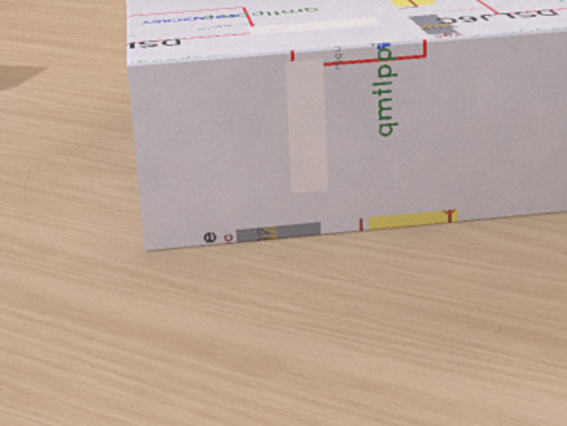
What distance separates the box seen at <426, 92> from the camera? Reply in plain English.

It's 37.2 cm away.

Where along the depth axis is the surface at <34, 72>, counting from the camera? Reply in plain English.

Depth: 60.5 cm.

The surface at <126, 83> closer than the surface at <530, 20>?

No.

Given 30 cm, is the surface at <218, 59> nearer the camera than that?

No.

